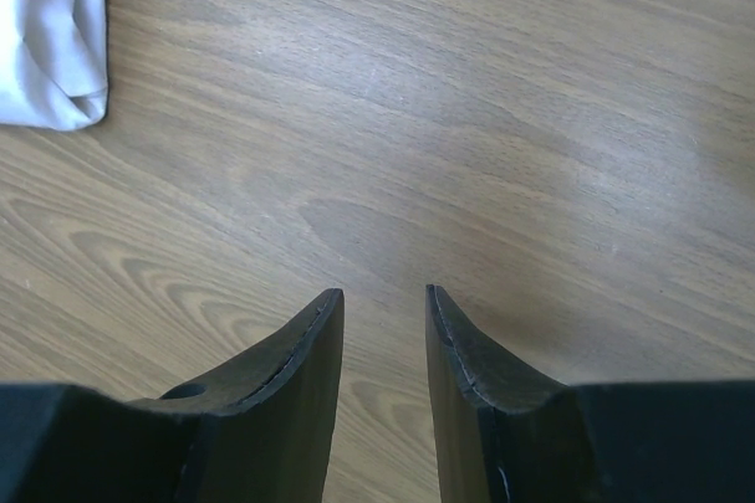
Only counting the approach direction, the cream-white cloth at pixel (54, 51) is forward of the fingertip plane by 128 millimeters.
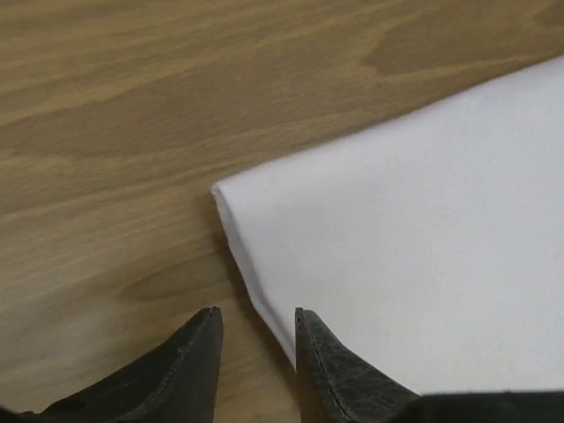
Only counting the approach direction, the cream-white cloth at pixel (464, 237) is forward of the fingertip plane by 58 millimeters.
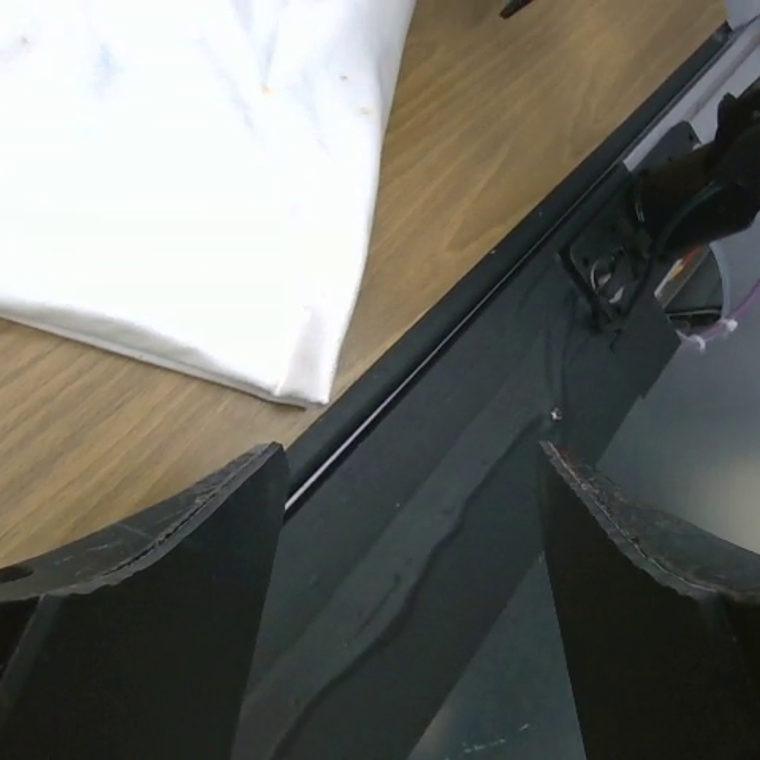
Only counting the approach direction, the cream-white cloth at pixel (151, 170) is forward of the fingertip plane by 143 millimeters.
